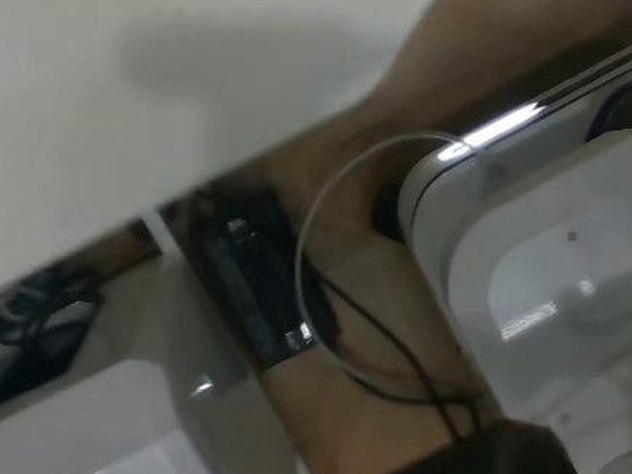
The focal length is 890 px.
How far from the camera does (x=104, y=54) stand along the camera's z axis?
37.1 centimetres

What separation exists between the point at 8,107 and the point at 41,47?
1.10 inches

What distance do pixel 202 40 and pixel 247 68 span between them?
0.021 metres

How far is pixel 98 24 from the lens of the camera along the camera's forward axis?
0.368 meters

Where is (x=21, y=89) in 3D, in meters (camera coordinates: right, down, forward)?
(-0.118, -0.059, 0.371)

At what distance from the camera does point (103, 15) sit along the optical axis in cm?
36.7

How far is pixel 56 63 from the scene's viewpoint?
37.0cm

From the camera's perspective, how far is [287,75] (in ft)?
1.246

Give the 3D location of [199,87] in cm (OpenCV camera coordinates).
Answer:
(-4.8, -6.2, 37.7)

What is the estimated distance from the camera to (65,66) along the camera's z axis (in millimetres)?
370

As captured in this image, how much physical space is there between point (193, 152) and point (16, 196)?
75mm

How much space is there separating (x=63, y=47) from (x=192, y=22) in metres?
0.052

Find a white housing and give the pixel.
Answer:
(574, 245)

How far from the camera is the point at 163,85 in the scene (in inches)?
14.80

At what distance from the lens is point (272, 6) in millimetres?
373
